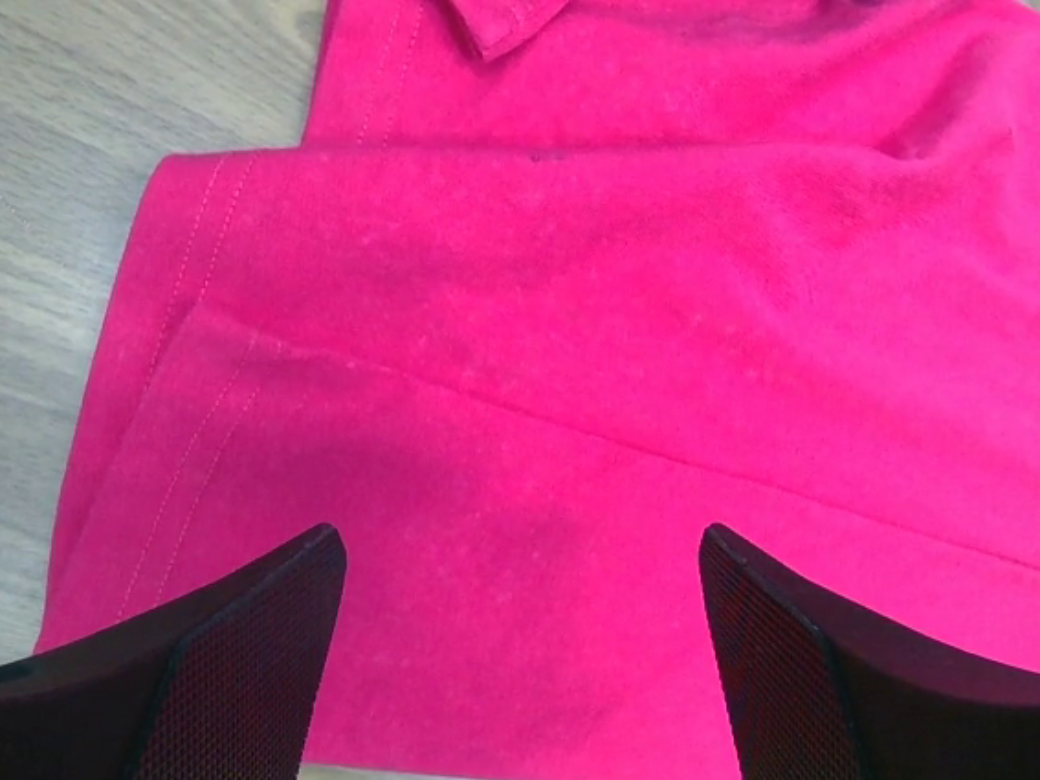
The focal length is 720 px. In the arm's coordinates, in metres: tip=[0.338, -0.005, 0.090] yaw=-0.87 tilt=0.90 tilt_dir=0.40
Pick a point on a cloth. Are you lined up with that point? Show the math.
Cloth: pixel (593, 279)
Spot straight below the gripper: (442, 505)
Error right in the image ≈ 0.048 m
Error up in the image ≈ 0.071 m
Image right, in the arm's axes = (cos(yaw), sin(yaw)) = (cos(-0.87), sin(-0.87)) = (0.645, -0.764)
Image up, in the arm's axes = (-sin(yaw), cos(yaw)) = (0.764, 0.645)
Move = error right × image right + error up × image up = 0.048 × (0.645, -0.764) + 0.071 × (0.764, 0.645) = (0.085, 0.009) m
Goal = tip + move = (0.338, -0.005) + (0.085, 0.009) = (0.423, 0.004) m
Distance to move = √(0.085² + 0.009²) = 0.085 m
Lined up (within 0.02 m)? 0.085 ≥ 0.02, so no
